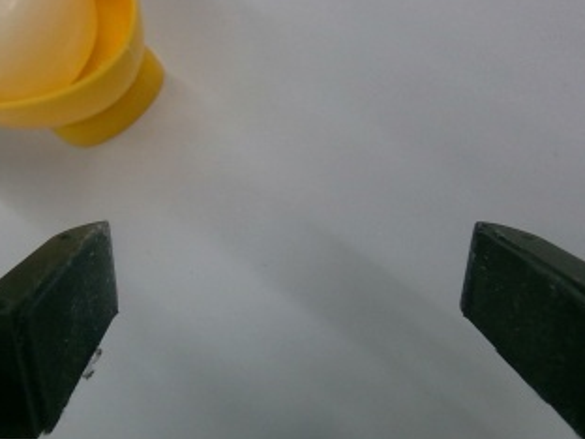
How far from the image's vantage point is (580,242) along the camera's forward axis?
13.8 cm

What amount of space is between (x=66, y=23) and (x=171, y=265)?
0.08m

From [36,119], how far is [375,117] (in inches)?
4.44

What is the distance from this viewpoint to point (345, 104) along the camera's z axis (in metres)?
0.15

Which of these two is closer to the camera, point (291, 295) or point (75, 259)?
point (75, 259)

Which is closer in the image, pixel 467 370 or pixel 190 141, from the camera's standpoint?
pixel 467 370

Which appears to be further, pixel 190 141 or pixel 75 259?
pixel 190 141

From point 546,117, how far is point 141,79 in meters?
0.14

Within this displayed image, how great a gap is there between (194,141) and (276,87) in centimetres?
3.8

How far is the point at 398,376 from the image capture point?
0.13m

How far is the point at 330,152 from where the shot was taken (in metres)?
0.15

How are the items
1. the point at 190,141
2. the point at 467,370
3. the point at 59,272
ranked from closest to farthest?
1. the point at 59,272
2. the point at 467,370
3. the point at 190,141

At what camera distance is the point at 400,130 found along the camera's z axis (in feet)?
0.50

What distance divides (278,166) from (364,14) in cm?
7.1

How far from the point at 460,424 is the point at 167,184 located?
4.95 inches

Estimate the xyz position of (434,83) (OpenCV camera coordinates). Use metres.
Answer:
(0.052, -0.050, 0.155)

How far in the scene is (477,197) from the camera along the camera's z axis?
5.66 inches

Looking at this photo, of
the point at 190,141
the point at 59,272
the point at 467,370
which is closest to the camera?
the point at 59,272

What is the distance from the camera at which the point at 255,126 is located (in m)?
0.15

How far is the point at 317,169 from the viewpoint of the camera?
15.0 centimetres

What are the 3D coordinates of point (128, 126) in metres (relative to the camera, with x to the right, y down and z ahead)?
(-0.066, -0.037, 0.159)

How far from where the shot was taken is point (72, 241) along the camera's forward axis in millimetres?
79

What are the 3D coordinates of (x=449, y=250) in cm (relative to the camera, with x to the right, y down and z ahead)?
(5.1, 1.0, 14.0)
